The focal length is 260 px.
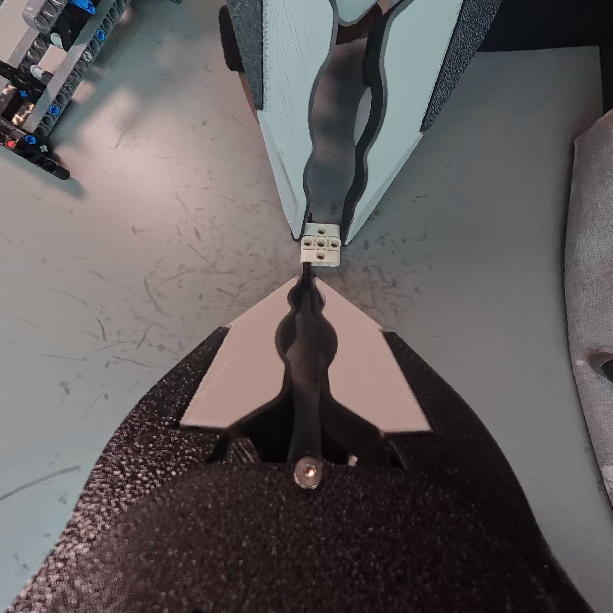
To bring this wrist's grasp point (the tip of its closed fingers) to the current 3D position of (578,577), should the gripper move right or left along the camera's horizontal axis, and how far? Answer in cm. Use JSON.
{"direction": "right", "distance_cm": 14.0}

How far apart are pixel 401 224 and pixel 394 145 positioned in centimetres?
5.6

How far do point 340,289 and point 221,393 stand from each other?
10.1cm

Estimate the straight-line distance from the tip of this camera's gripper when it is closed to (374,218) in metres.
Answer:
0.061

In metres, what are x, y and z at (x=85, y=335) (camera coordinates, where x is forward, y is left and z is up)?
(0.147, 0.127, -0.016)

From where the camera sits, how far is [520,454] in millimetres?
142

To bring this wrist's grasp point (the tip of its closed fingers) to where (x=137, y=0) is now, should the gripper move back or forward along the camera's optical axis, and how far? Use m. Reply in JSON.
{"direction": "forward", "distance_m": 0.034}

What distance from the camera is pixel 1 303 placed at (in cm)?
14.9

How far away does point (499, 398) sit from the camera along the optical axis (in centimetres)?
14.7

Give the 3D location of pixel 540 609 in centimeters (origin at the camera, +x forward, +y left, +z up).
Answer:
(3.7, -3.4, -4.3)

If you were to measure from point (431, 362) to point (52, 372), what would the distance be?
8.45 inches

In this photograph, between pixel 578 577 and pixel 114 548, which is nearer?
pixel 114 548

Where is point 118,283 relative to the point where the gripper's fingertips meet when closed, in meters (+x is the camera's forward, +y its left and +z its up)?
(0.000, 0.112, 0.000)

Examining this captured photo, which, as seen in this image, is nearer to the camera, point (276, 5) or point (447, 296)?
point (276, 5)

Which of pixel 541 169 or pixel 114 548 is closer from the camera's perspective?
pixel 114 548

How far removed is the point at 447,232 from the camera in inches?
6.39

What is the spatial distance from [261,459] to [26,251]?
0.185 metres

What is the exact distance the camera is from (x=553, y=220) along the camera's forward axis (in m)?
0.165

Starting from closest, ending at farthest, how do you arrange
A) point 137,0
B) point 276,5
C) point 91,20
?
point 276,5 < point 91,20 < point 137,0

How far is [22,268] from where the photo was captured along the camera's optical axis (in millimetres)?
153

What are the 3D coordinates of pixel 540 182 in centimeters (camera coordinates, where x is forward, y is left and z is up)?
(16.9, -15.4, 8.2)

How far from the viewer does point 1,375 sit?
0.467 feet

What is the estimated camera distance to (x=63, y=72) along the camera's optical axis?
159 millimetres

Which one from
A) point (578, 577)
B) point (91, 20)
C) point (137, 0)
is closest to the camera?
point (578, 577)

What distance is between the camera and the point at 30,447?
137mm

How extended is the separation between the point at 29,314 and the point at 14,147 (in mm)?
96

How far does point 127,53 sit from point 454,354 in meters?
0.295
